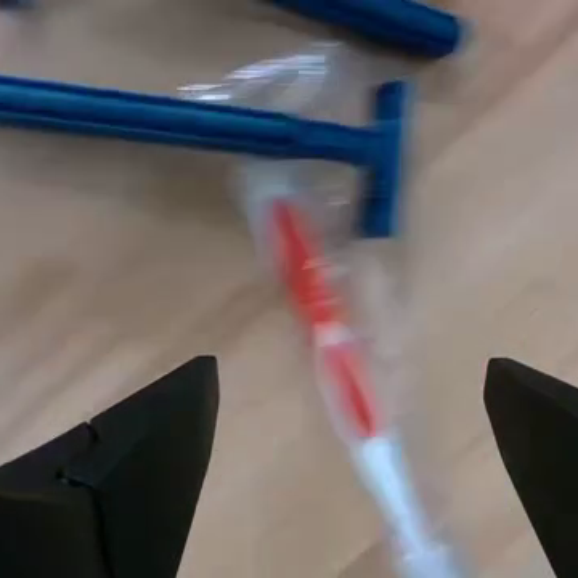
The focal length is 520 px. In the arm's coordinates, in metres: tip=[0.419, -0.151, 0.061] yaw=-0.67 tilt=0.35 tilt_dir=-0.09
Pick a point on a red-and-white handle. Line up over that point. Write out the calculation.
Red-and-white handle: at (331, 347)
Going straight down, the gripper lands at: (293, 336)
Error right in the image ≈ 0.010 m
Error up in the image ≈ -0.003 m
Image right, in the arm's axes = (cos(yaw), sin(yaw)) = (cos(-0.67), sin(-0.67)) = (0.784, -0.621)
Image up, in the arm's axes = (-sin(yaw), cos(yaw)) = (0.621, 0.784)
Move = error right · image right + error up · image up = 0.010 · (0.784, -0.621) + (-0.003) · (0.621, 0.784) = (0.006, -0.009) m
Goal = tip + move = (0.419, -0.151) + (0.006, -0.009) = (0.425, -0.160) m
Length of the move = √(0.006² + (-0.009)²) = 0.011 m
Already lined up (within 0.02 m)? 0.011 < 0.02, so yes
